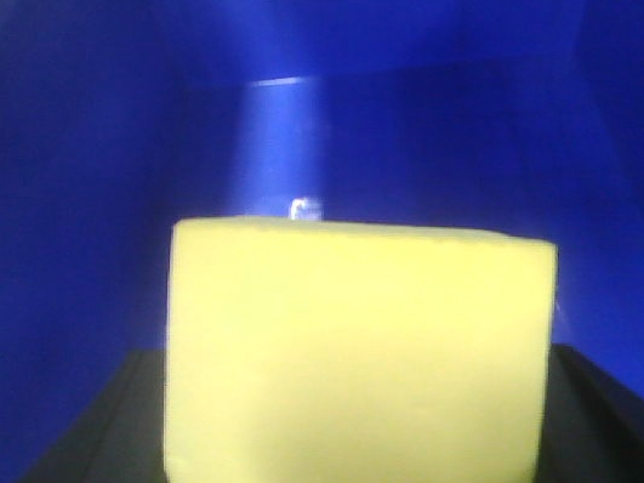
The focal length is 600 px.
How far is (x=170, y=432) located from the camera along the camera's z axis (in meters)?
0.088

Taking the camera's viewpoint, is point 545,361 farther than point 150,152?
No

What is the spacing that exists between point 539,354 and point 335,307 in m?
0.030

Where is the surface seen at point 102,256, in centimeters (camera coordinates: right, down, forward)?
(-11.6, 0.8, 32.5)

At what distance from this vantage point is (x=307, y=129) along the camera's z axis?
451mm

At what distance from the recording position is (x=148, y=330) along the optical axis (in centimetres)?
35.1

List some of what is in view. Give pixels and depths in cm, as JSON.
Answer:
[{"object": "bin", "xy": [445, 124], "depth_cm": 43.8}, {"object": "yellow foam block", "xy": [360, 379], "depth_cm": 8.5}]

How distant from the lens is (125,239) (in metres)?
0.353

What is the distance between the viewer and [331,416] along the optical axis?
0.085 meters

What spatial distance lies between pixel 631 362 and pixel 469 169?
0.534ft

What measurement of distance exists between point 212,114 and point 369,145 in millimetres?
127

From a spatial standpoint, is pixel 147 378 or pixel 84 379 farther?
pixel 84 379

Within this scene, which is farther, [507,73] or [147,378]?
[507,73]

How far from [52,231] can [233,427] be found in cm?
22.9

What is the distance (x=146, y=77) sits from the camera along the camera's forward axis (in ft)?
1.319

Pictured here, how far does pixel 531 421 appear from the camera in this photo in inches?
3.37

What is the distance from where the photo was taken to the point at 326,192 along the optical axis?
1.342 feet

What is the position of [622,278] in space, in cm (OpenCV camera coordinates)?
(17.0, 2.1, 33.5)
